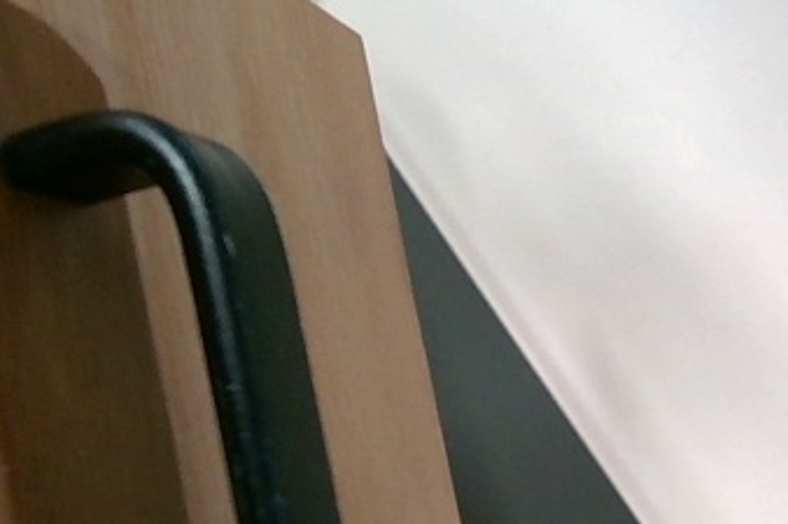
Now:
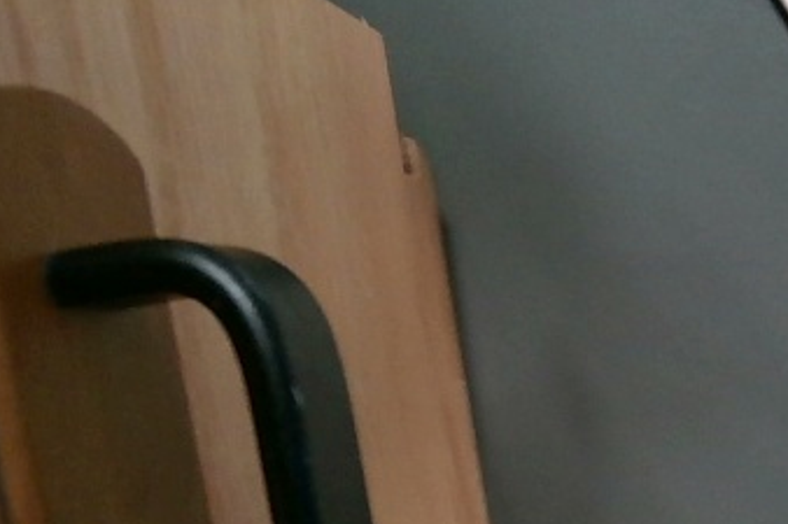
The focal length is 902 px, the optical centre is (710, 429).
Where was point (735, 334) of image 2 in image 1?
hidden
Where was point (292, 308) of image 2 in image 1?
on the gripper
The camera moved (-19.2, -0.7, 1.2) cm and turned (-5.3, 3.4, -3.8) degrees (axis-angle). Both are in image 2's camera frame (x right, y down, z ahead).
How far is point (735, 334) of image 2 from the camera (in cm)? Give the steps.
Match in image 1: hidden, so can't triangulate
Estimated depth ≈ 37.3 cm
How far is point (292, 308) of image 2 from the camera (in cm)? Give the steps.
Match in image 1: it moves with the camera, so can't triangulate
Estimated depth ≈ 11.7 cm
